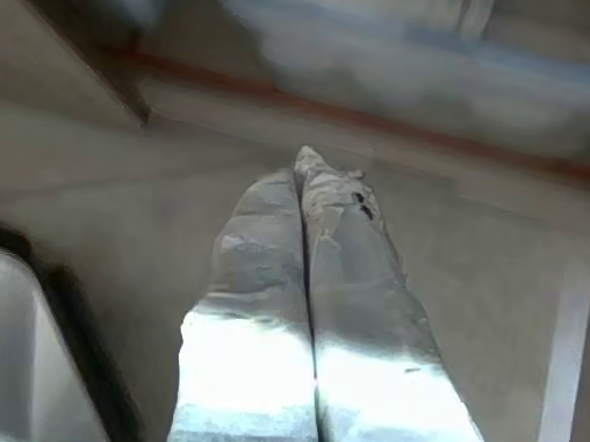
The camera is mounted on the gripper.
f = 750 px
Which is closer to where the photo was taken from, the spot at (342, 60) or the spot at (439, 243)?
the spot at (342, 60)
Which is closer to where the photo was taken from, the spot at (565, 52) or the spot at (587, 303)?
the spot at (565, 52)
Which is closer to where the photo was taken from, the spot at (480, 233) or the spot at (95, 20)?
the spot at (95, 20)
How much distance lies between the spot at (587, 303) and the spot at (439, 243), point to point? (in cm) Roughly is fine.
approximately 14 cm
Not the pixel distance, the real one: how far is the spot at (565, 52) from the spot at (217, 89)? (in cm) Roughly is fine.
approximately 29 cm
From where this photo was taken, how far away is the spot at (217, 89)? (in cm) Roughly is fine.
approximately 61 cm
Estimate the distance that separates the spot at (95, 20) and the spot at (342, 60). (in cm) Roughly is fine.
approximately 22 cm
